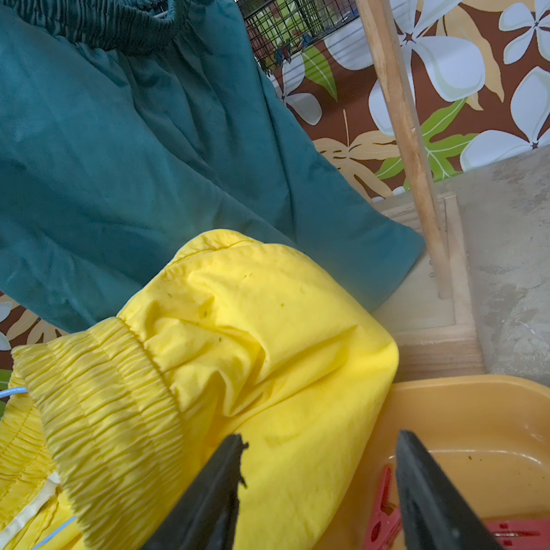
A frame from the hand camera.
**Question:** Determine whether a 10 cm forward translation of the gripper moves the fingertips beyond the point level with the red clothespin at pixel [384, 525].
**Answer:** yes

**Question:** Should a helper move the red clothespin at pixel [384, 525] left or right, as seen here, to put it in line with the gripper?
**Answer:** left

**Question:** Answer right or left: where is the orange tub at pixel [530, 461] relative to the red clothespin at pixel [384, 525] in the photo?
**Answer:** right

